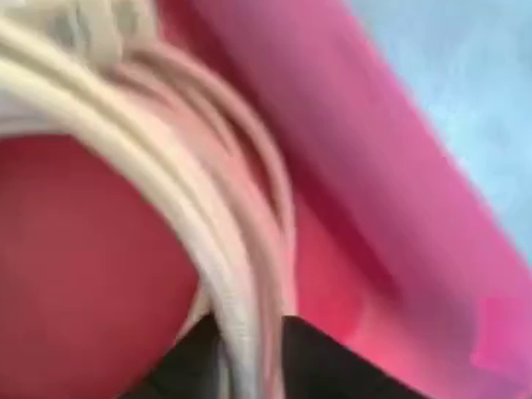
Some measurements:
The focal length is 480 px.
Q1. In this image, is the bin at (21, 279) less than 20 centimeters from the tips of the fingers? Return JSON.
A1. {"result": true}

